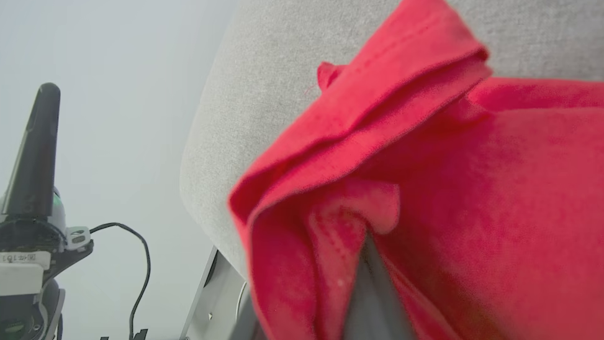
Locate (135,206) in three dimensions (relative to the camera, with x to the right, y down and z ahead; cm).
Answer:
(-44.5, 9.6, 83.1)

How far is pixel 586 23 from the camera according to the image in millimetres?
114

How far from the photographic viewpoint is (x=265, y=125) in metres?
0.30

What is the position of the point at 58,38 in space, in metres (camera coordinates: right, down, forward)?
(-0.528, -0.285, 0.660)

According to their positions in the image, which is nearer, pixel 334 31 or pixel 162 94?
pixel 334 31

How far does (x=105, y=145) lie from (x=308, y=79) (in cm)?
69.4

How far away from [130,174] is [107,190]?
0.06 meters

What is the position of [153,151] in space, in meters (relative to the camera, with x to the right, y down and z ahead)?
(-0.395, -0.050, 0.825)

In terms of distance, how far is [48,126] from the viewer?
0.20m

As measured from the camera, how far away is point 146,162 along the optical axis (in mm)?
826

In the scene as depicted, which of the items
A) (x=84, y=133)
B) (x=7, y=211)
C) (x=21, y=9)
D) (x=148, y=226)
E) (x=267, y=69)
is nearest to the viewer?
(x=7, y=211)

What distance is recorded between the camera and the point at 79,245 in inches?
8.45

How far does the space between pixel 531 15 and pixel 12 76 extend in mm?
867

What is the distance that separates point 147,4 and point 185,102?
284 mm

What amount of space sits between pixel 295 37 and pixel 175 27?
0.72m

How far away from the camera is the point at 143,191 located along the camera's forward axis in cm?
83.0

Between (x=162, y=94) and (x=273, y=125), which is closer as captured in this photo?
(x=273, y=125)

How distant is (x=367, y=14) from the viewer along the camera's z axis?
0.23 m

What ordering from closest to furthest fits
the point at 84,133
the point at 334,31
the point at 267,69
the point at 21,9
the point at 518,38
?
the point at 518,38 < the point at 334,31 < the point at 267,69 < the point at 21,9 < the point at 84,133

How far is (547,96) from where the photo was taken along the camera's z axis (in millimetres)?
110

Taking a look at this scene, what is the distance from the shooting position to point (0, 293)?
0.18 meters

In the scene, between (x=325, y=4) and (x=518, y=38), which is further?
(x=325, y=4)

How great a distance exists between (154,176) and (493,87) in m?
0.87
